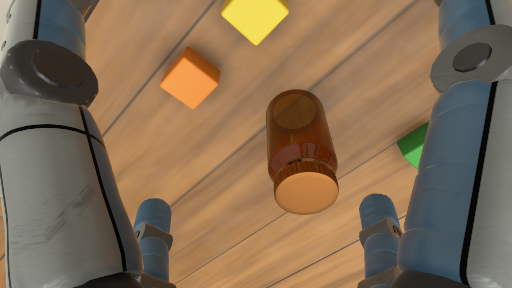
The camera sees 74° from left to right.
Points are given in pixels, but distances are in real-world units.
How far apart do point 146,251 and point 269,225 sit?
1.416 feet

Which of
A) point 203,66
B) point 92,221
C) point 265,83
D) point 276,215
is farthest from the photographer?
point 276,215

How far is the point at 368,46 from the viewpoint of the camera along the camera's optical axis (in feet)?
1.156

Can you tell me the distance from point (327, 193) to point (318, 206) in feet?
0.062

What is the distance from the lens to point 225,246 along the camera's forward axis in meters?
0.583

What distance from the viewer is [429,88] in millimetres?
384

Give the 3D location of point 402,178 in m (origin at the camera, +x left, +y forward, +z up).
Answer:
(-0.206, 0.476, -0.048)

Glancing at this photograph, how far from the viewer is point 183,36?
34.6cm

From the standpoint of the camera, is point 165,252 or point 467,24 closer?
point 467,24

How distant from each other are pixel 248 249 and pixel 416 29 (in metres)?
0.426

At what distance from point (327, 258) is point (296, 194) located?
0.354 metres

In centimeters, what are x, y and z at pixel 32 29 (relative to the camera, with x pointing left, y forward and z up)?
(4.2, 6.3, 2.1)

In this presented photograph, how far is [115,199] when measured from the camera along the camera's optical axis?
0.054m

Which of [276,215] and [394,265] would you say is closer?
[394,265]

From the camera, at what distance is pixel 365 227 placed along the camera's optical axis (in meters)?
0.145

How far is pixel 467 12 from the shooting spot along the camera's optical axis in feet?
0.215

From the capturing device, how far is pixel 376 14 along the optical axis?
1.087 feet

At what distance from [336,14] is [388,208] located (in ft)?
0.794

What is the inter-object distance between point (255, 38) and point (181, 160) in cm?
21.0

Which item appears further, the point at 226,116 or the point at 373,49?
the point at 226,116

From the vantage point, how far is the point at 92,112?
40.6cm

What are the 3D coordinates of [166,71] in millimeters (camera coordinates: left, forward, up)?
(96, 363, 78)

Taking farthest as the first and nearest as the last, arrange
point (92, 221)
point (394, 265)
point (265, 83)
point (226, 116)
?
point (226, 116)
point (265, 83)
point (394, 265)
point (92, 221)
